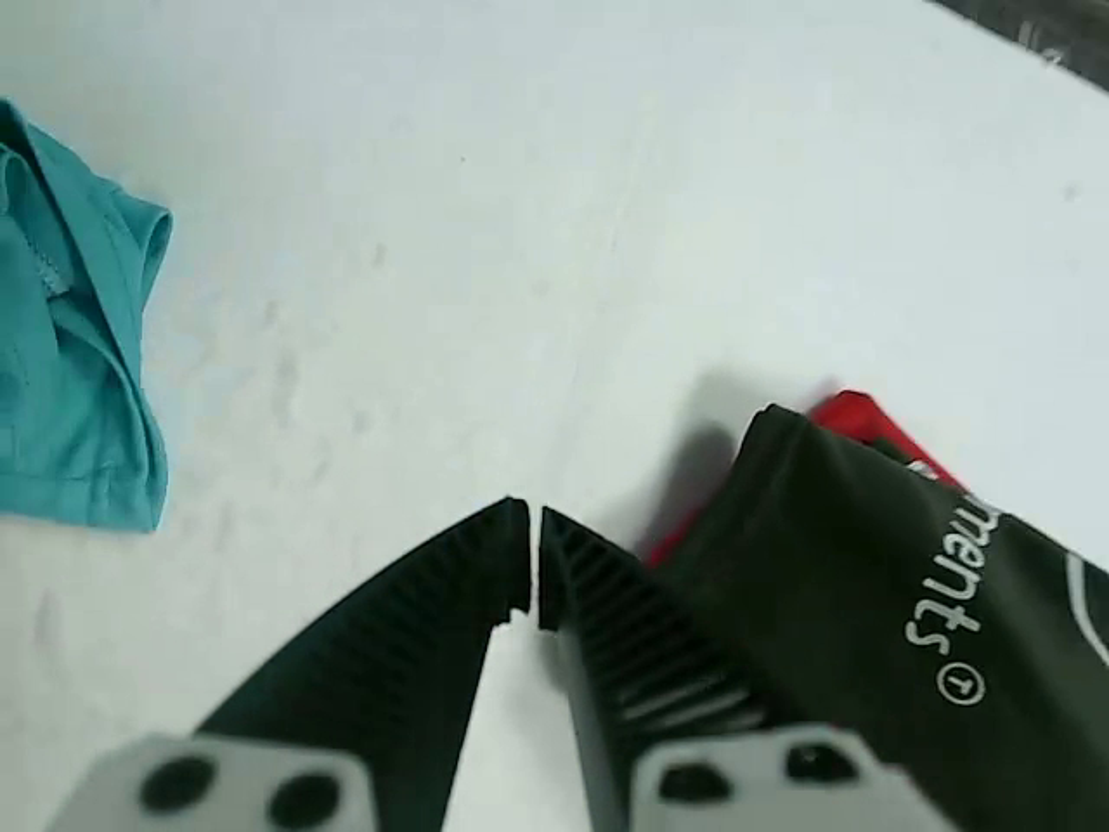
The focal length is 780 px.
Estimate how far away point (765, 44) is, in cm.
33.3
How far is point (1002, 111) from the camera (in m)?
0.36
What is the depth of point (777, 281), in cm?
33.1
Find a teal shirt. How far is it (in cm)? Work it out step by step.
Location: (82, 243)
Opposite edges: (85, 167), (85, 524)
Size in pixels = 524 - 167 = 357 px
Real size ~ 11.5 cm
Distance = focal length * real size / size in pixels = 780 * 11.5 / 357 = 25.1 cm
